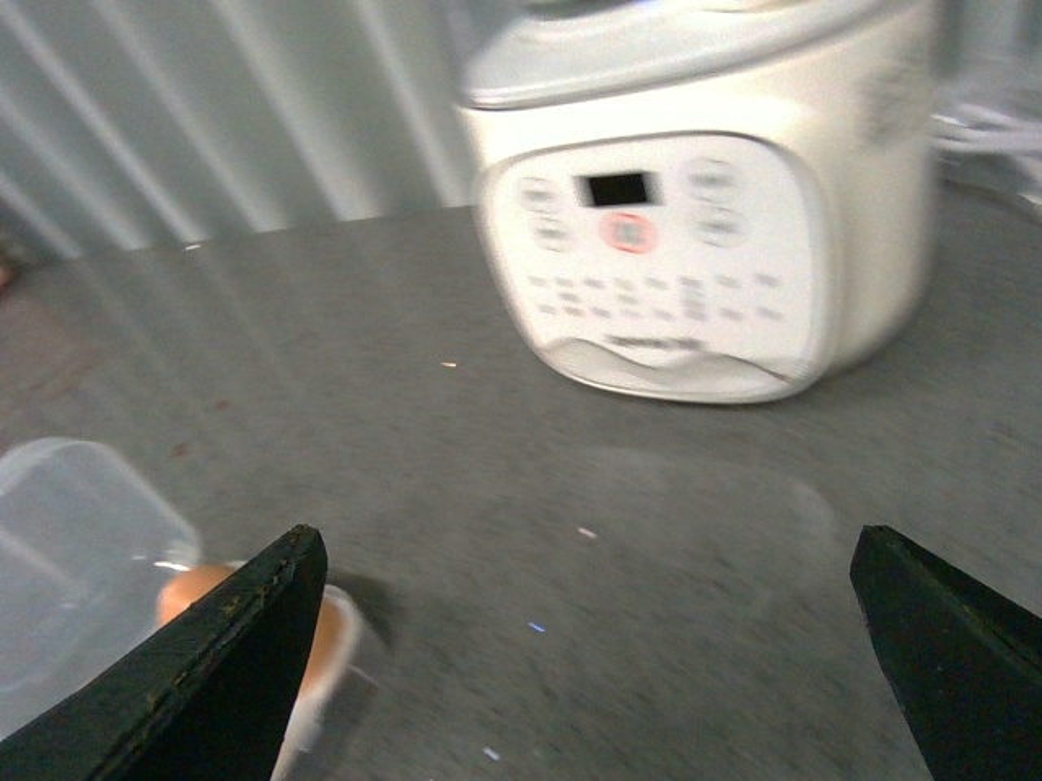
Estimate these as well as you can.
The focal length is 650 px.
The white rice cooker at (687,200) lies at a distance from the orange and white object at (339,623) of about 8.4 in.
